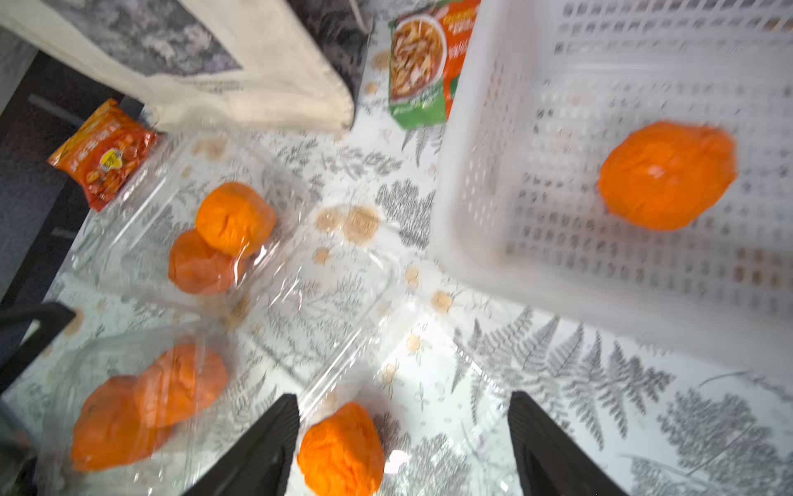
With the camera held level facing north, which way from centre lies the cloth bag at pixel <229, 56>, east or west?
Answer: west
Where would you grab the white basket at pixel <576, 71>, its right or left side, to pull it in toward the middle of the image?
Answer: left
